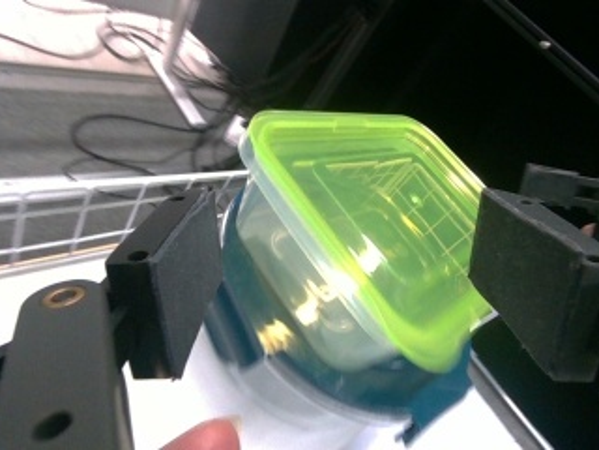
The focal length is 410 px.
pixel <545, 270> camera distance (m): 0.08
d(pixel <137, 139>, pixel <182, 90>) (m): 0.42
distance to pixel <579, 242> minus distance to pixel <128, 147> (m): -1.36
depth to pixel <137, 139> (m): 1.48
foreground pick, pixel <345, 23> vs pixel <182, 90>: pixel <345, 23>
